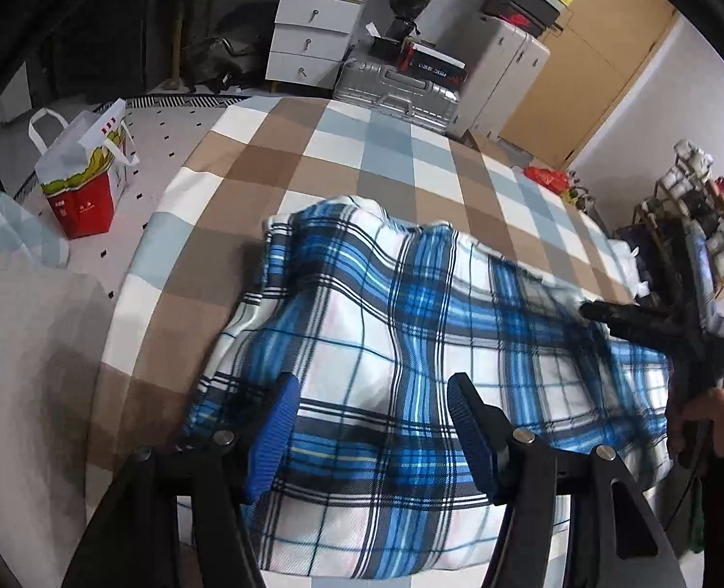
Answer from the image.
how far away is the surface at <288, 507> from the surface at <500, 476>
0.091 m
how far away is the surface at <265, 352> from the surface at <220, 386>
0.028 m
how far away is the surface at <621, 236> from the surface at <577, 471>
1.686 m
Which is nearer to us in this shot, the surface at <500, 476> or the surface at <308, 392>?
The surface at <500, 476>
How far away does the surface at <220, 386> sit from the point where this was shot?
0.126 m
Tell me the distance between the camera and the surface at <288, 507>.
0.101 m
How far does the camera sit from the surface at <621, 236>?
1.087 m
